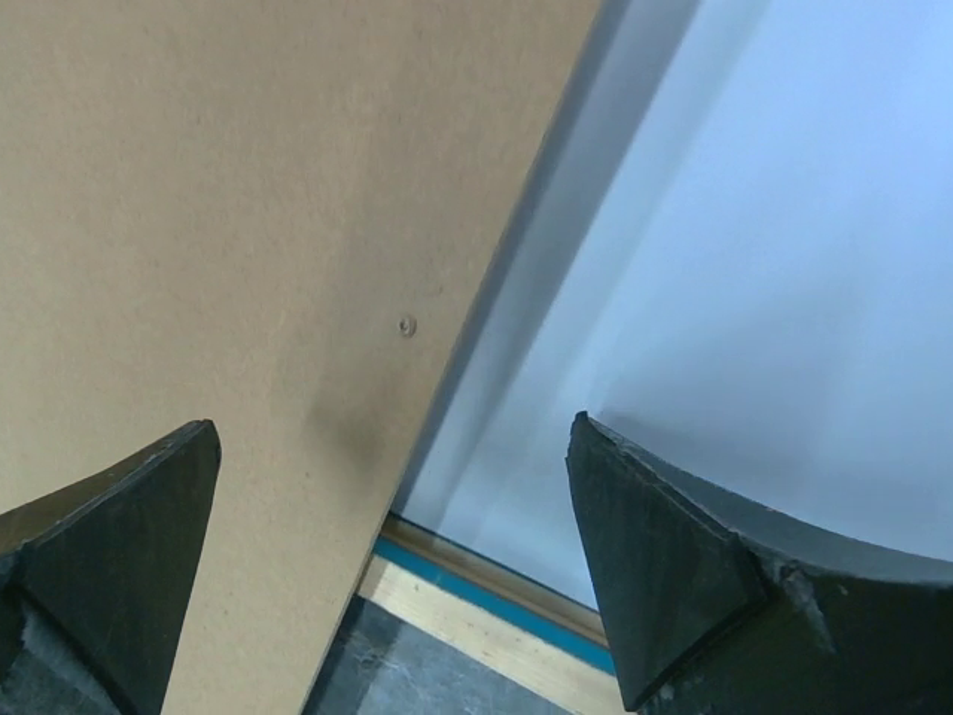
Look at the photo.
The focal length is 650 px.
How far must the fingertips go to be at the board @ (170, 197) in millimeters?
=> 123 mm
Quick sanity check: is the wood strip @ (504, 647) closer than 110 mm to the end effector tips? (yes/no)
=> yes
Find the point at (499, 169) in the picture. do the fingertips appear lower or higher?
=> lower
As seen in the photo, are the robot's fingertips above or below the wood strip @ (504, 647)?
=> above
